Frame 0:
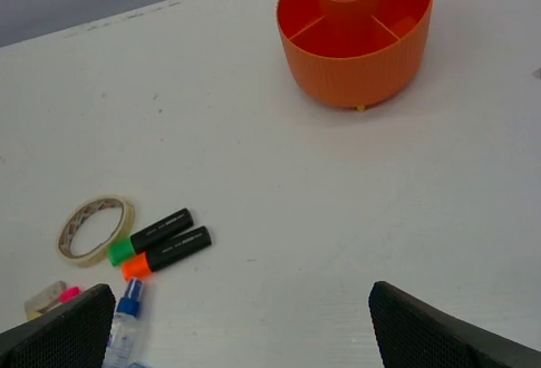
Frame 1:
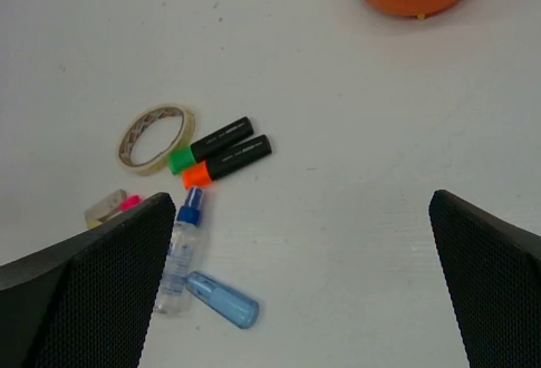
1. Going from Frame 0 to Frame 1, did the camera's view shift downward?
yes
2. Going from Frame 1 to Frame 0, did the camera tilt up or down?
up
